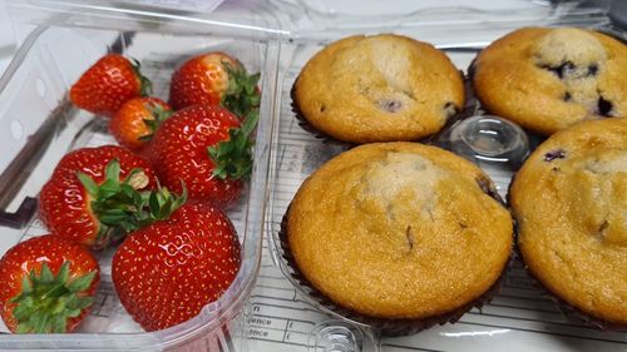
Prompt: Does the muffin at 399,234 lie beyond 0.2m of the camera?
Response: yep

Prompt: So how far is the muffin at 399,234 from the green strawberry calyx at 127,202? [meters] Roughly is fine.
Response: about 0.10m

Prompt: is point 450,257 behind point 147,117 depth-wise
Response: nope

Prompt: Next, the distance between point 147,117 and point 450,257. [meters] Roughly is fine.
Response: about 0.15m

